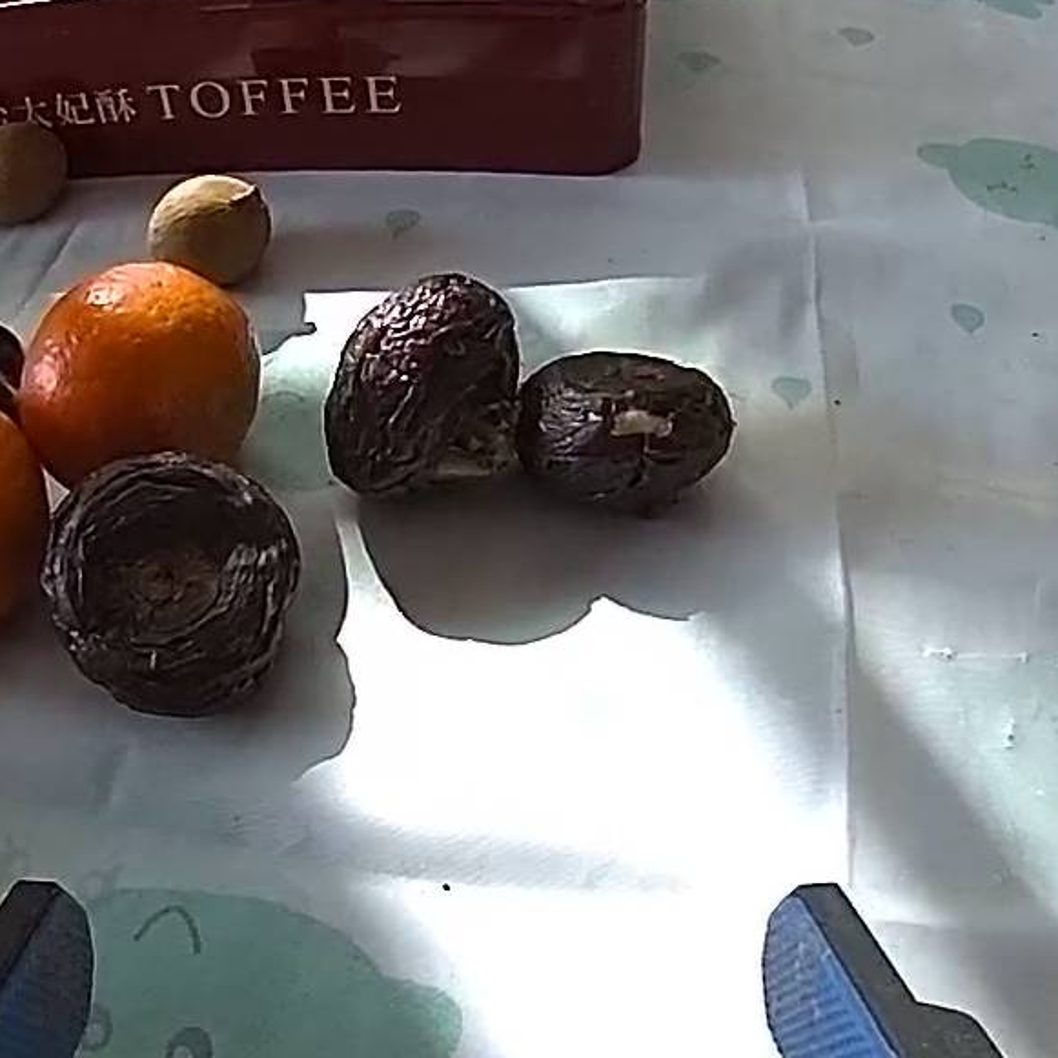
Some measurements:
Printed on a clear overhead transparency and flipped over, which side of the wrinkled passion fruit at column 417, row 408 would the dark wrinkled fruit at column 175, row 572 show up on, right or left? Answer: right
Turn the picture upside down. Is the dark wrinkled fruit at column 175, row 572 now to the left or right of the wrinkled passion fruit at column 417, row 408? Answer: right
